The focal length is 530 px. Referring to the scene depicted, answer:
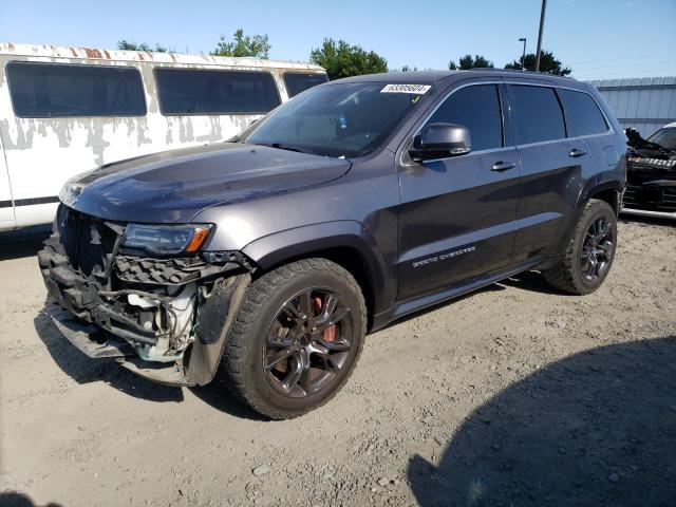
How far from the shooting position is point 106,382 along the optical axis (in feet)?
10.8

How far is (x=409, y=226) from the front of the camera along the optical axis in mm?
3137

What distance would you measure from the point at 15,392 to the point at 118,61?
4.66 metres

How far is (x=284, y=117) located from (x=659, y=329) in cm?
329

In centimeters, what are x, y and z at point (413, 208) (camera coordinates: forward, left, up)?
(313, -45, 27)

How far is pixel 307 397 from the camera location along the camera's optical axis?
2.91m

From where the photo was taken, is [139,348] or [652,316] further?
[652,316]

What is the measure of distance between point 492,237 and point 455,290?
463 mm

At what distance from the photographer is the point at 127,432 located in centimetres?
283

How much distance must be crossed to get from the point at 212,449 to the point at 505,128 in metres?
2.86

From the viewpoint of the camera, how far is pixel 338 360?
302 centimetres

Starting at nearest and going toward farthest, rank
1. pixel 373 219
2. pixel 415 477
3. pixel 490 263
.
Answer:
pixel 415 477, pixel 373 219, pixel 490 263

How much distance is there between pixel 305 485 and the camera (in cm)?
244

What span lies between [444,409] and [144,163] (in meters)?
2.31

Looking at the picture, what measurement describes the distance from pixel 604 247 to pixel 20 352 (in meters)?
4.89

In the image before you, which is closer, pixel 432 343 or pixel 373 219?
pixel 373 219

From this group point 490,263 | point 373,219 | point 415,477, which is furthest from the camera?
point 490,263

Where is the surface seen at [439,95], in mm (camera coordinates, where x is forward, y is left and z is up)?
(3400, -653, 1011)

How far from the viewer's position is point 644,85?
19.1 meters

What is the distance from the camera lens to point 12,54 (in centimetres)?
575

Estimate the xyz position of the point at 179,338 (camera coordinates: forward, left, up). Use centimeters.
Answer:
(252, 75, -40)

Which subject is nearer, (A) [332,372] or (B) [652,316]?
(A) [332,372]

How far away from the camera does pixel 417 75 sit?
371 centimetres
